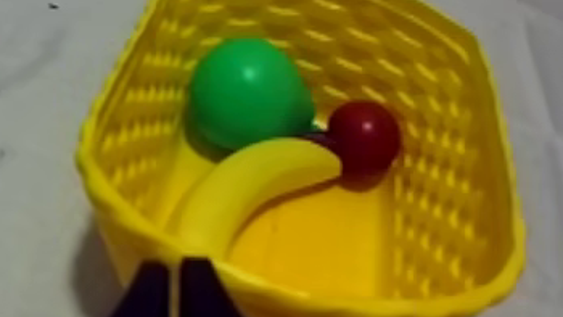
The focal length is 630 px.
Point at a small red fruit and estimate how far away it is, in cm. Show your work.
Pixel: (365, 135)
Endpoints: (351, 102), (380, 172)
Size in pixels = sqrt((380 - 351)**2 + (172 - 102)**2) = 76 px
Actual size ~ 4.5 cm
Distance from the camera = focal length * actual size / size in pixels = 630 * 4.5 / 76 = 37.3 cm
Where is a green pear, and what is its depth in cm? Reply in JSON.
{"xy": [246, 92], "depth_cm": 34.3}
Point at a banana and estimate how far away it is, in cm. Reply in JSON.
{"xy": [256, 190], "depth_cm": 32.5}
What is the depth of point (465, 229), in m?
0.278
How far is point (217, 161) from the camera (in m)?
0.368
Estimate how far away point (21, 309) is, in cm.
28.5
